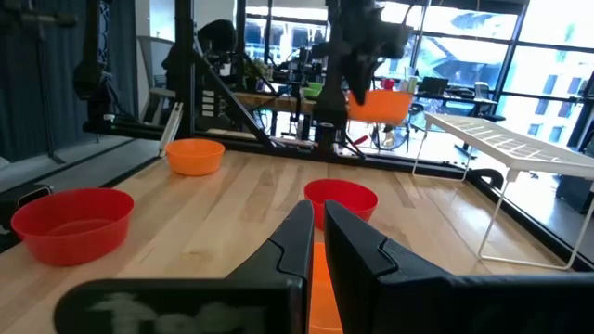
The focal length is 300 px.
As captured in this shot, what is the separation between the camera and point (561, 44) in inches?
136.85

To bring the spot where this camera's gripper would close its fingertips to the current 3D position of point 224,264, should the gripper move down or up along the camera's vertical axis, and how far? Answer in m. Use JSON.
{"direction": "down", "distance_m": 0.100}

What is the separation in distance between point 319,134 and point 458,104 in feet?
11.311

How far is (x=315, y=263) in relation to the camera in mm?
348

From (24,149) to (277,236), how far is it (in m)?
3.288

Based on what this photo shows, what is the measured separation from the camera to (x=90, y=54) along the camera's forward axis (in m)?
0.744

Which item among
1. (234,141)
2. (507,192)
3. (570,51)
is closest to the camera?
(507,192)

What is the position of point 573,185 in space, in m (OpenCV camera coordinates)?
(2.864, 0.201, 3.085)

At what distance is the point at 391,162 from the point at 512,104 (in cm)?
386.8

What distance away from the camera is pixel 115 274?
12.88 inches

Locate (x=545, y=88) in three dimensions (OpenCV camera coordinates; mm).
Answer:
(2994, -924, 3583)

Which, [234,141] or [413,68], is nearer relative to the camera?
[234,141]

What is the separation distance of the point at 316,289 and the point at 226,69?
5.971 ft

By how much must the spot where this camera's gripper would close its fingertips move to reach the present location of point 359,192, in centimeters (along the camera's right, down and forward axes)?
(9.8, 2.7, 40.5)

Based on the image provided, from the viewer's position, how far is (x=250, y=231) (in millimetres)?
434

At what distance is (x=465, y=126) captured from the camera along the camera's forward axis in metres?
0.559

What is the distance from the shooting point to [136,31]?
11.077 feet

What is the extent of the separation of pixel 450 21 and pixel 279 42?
2034mm

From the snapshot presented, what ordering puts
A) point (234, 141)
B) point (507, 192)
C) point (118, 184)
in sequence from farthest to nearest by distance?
point (234, 141) > point (507, 192) > point (118, 184)

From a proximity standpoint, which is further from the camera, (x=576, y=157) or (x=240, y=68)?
(x=240, y=68)

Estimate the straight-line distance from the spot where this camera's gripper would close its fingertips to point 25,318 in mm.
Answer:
317

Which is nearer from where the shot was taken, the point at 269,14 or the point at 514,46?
the point at 269,14

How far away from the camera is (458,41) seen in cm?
357.8

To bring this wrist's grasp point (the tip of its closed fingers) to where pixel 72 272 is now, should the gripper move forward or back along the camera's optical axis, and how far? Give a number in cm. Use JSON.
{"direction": "forward", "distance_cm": 21.3}

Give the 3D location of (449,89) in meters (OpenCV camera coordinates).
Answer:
(1.885, -0.933, 3.679)

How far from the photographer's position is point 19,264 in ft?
1.063

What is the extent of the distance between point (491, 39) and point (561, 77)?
0.934 m
